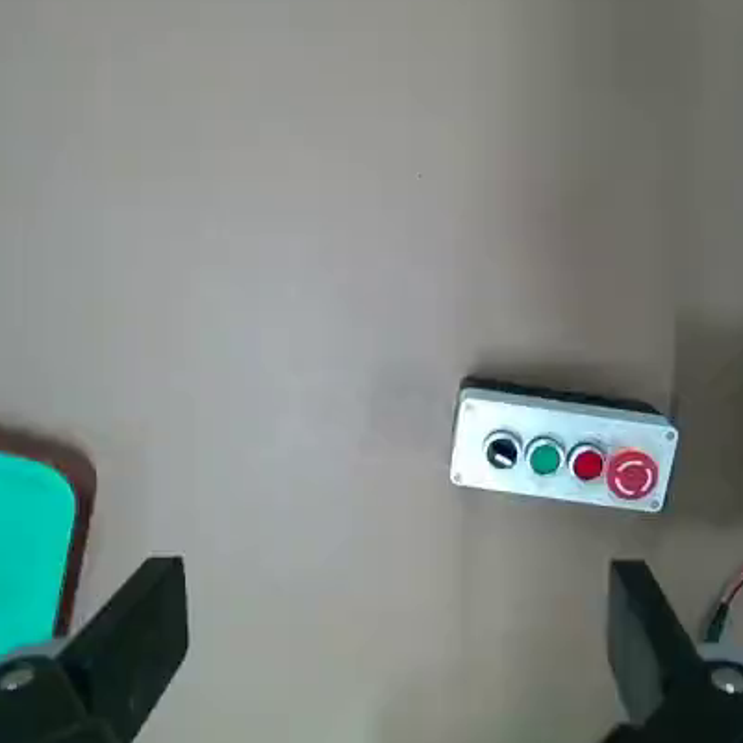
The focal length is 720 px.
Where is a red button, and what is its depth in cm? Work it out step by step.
Position in the image: (632, 475)
Endpoints: (606, 474), (656, 474)
Size in the image = 656 - 606 = 50 px
Actual size ≈ 3.8 cm
Distance from the camera = focal length × actual size / size in the image = 720 × 3.8 / 50 = 54.7 cm
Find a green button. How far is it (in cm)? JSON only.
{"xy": [545, 456], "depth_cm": 54.9}
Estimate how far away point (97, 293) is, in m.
0.60
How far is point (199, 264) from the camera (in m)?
0.60
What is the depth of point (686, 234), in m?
0.59
